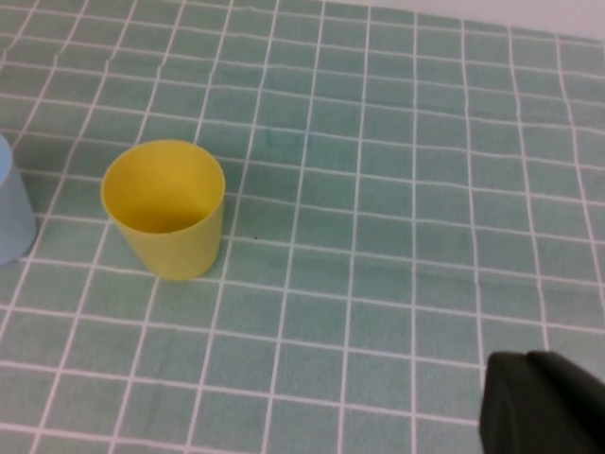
- In the camera's view, should the gripper head left or right to get from the yellow cup located at <163, 189> to the blue cup located at <17, 219>?
A. left
B. right
- A
- If the yellow cup located at <163, 189> were turned to face toward the blue cup located at <17, 219>, which way would it face in the image, left or right?
A. right
B. left
- B
